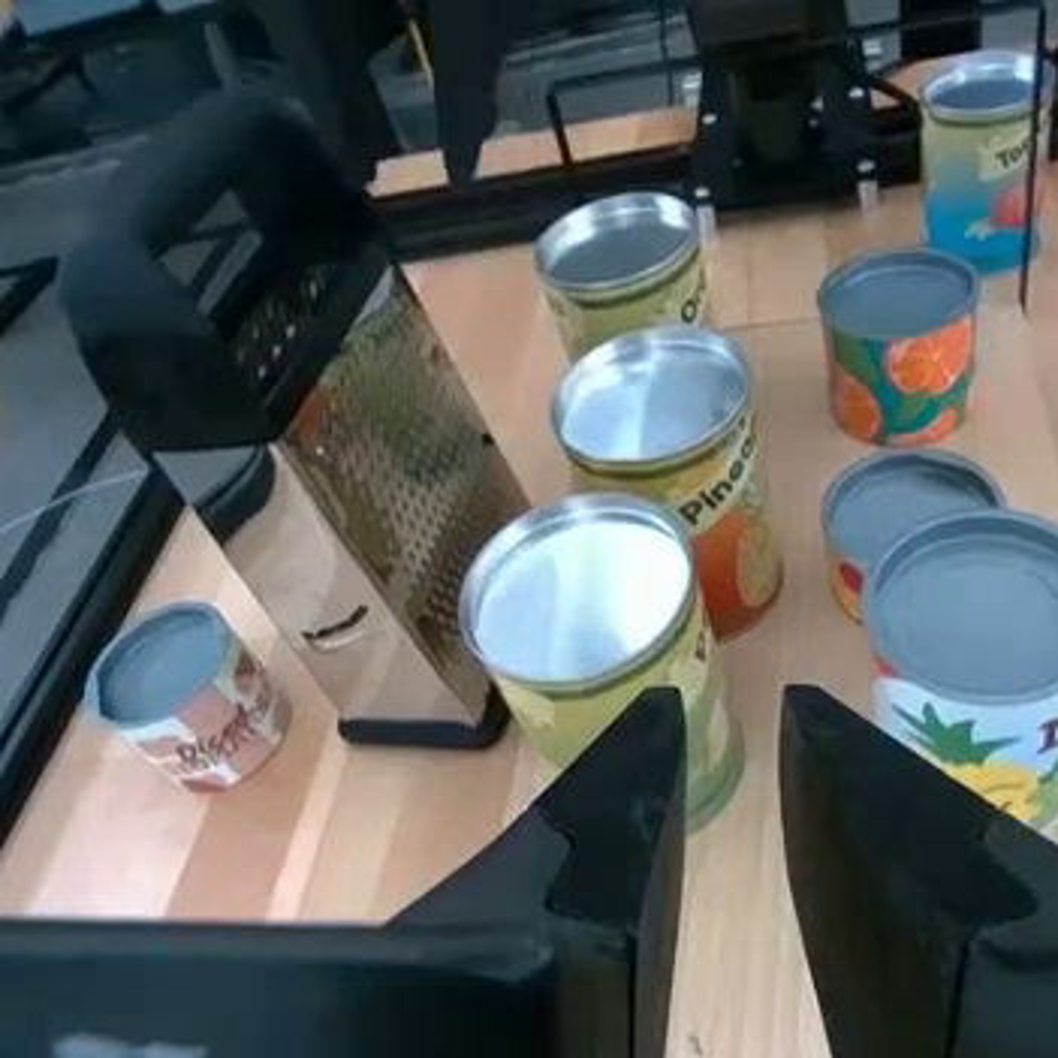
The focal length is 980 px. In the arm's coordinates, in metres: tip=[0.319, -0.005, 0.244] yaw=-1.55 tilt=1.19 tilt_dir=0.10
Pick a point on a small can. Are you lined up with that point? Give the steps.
Small can: at (182, 694)
Spot straight below the gripper: below the image
Gap right in the image ≈ -0.243 m
Gap up in the image ≈ 0.193 m
Image right, in the arm's axes = (cos(yaw), sin(yaw)) = (cos(-1.55), sin(-1.55)) = (0.021, -1.000)
Image up, in the arm's axes = (-sin(yaw), cos(yaw)) = (1.000, 0.021)
Move = gap right × image right + gap up × image up = -0.243 × (0.021, -1.000) + 0.193 × (1.000, 0.021) = (0.188, 0.247) m
New position = tip + move = (0.319, -0.005) + (0.188, 0.247) = (0.507, 0.242) m
Length of the move = √(0.188² + 0.247²) = 0.310 m
Lined up (within 0.02 m)? 0.310 ≥ 0.02, so no
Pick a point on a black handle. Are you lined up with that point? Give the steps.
Black handle: at (164, 363)
Spot straight below the gripper: below the image
Gap right in the image ≈ -0.158 m
Gap up in the image ≈ 0.179 m
Image right, in the arm's axes = (cos(yaw), sin(yaw)) = (cos(-1.55), sin(-1.55)) = (0.021, -1.000)
Image up, in the arm's axes = (-sin(yaw), cos(yaw)) = (1.000, 0.021)
Move = gap right × image right + gap up × image up = -0.158 × (0.021, -1.000) + 0.179 × (1.000, 0.021) = (0.176, 0.162) m
New position = tip + move = (0.319, -0.005) + (0.176, 0.162) = (0.495, 0.157) m
Length of the move = √(0.176² + 0.162²) = 0.239 m
Lined up (within 0.02 m)? 0.239 ≥ 0.02, so no
